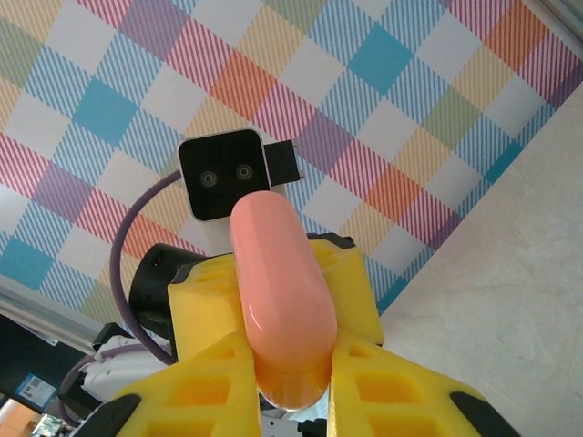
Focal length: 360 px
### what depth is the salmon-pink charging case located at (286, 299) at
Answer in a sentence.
The camera is separated from the salmon-pink charging case located at (286, 299) by 7.7 cm.

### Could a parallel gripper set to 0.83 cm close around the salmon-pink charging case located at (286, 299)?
Nope.

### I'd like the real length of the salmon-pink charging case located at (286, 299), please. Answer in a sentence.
From one end to the other, the salmon-pink charging case located at (286, 299) is roughly 5.8 cm.

